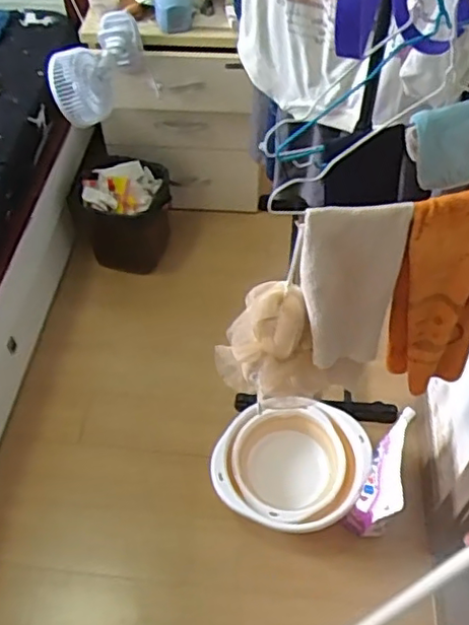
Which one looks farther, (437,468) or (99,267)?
(99,267)

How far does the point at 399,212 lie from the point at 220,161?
3.665ft

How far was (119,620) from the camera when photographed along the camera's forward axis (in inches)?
48.49

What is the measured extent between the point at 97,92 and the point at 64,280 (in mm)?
502

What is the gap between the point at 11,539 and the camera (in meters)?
1.328

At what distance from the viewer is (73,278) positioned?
1.655 metres

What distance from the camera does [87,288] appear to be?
5.459ft

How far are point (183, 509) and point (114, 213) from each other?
76.8cm

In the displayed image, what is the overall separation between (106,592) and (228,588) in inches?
9.88

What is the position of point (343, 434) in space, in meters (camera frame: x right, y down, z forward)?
(0.232, 0.261, 1.333)

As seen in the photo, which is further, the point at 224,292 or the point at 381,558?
the point at 224,292

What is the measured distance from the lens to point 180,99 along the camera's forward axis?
5.128 feet

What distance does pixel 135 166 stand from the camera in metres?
1.676

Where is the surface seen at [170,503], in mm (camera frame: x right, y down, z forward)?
(-141, 418, 1361)

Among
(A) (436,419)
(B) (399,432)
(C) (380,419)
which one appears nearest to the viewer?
(B) (399,432)

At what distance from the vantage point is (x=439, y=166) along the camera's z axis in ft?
2.534

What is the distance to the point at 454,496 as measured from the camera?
1144 millimetres

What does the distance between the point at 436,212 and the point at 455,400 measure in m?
0.597

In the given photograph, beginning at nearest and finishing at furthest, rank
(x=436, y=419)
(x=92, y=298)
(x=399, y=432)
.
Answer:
(x=399, y=432)
(x=436, y=419)
(x=92, y=298)

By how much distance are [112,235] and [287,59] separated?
0.851 meters

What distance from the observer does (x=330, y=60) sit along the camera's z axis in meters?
0.930

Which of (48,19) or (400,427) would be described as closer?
(400,427)

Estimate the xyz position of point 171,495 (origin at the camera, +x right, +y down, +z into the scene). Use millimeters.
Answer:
(-140, 403, 1371)
